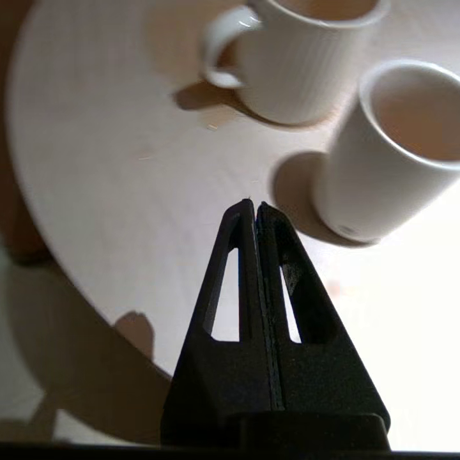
the smooth white cup @ (414, 138) width, estimated (inches) = 2.7
max dimension of the smooth white cup @ (414, 138) (inches) = 4.6
the smooth white cup @ (414, 138) distance from viewpoint (inches) = 10.7
